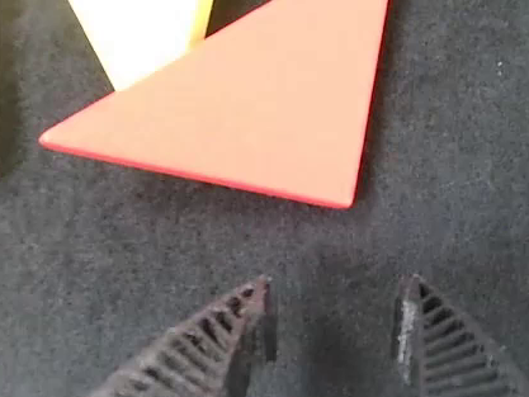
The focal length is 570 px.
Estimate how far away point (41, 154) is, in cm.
14.8
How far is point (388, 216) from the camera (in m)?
0.140
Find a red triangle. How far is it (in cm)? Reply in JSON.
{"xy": [261, 108], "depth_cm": 13.0}
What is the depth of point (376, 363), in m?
0.139
